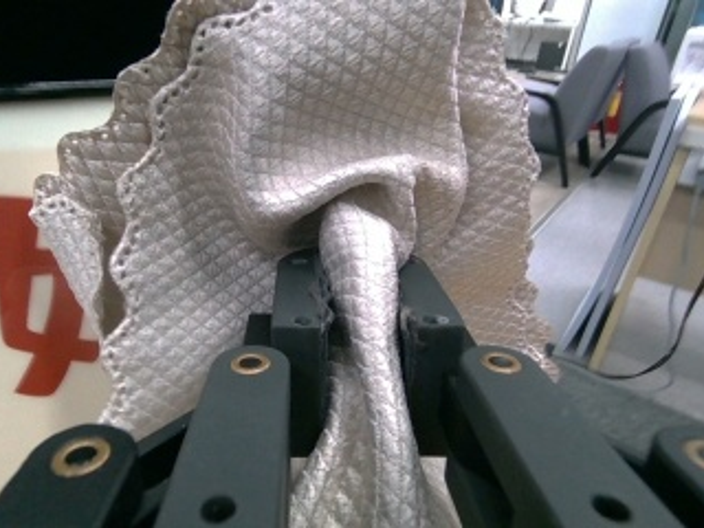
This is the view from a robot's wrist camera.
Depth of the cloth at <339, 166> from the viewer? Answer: That's 0.093 meters.
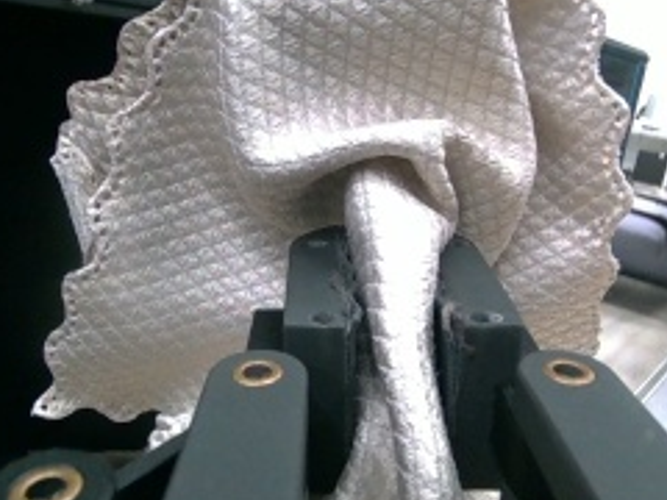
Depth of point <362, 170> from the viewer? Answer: That's 0.095 meters.
